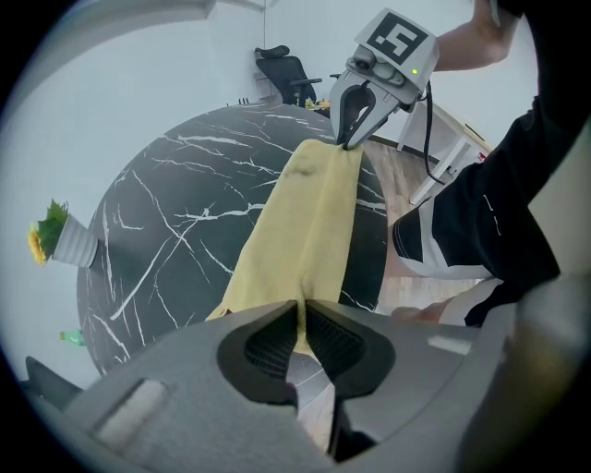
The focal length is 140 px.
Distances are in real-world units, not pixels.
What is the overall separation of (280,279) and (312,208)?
8.5 centimetres

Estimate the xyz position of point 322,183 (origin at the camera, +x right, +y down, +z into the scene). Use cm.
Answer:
(3.3, -6.6, 17.3)

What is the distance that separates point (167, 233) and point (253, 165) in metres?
0.157

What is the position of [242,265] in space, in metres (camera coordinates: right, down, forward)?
(-0.057, 0.033, 0.137)

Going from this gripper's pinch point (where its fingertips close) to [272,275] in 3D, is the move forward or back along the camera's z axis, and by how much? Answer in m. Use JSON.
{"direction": "forward", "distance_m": 0.023}

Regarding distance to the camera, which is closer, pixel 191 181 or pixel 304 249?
pixel 304 249

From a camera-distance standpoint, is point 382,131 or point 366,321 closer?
point 366,321

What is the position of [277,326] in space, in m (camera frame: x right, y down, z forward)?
(-0.012, 0.058, 0.078)

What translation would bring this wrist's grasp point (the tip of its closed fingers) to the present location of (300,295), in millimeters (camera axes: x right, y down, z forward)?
(-5, 2, 11)

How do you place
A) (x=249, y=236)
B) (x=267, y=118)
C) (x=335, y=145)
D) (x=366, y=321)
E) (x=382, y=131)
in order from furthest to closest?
(x=382, y=131) > (x=267, y=118) > (x=335, y=145) > (x=249, y=236) > (x=366, y=321)

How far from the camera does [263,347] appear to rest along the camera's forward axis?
61 mm

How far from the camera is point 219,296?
11.8cm

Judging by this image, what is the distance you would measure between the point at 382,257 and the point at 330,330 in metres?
0.094

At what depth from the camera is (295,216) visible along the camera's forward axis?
0.506ft

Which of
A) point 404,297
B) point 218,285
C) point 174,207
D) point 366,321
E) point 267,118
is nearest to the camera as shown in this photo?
point 366,321

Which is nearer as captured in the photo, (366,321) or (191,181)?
(366,321)

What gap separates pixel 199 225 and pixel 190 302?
89mm

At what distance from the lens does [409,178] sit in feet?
3.824

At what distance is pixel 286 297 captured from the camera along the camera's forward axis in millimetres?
125

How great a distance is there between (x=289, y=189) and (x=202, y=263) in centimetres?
13.3

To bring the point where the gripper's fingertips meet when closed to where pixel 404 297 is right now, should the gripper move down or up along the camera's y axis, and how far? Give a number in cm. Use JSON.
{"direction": "down", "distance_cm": 35.7}

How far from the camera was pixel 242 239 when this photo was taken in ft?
0.467

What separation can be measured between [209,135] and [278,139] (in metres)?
0.190

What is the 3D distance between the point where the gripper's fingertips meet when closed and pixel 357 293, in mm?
48

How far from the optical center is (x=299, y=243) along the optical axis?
0.469 feet

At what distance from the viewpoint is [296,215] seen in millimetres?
155

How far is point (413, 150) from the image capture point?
1318 mm
